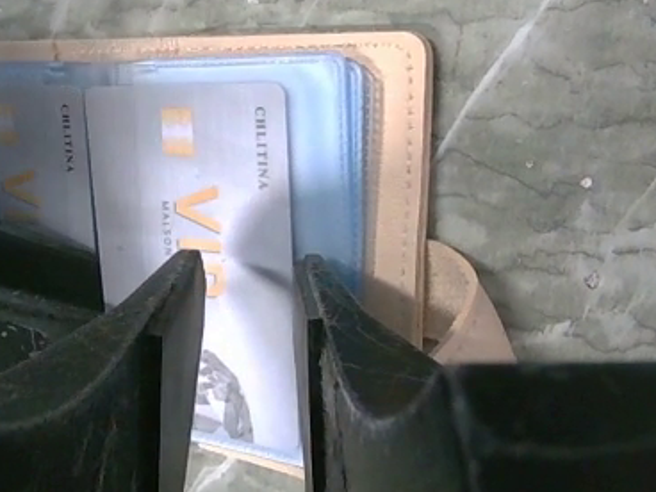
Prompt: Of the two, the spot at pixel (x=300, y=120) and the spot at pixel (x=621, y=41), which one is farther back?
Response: spot at pixel (x=300, y=120)

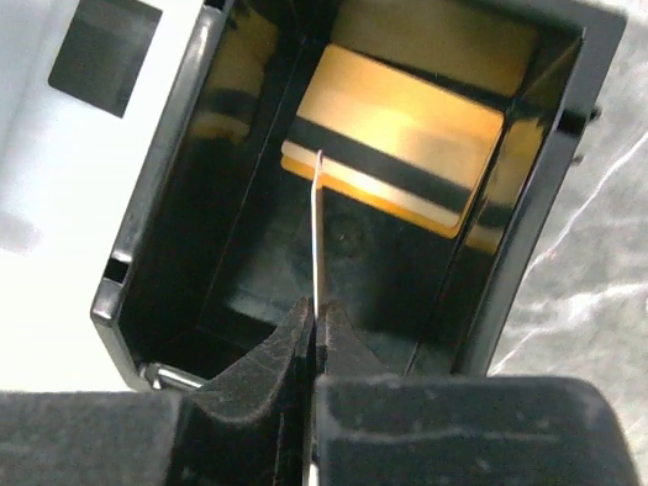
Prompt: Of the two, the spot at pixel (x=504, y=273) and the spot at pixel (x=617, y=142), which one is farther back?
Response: spot at pixel (x=617, y=142)

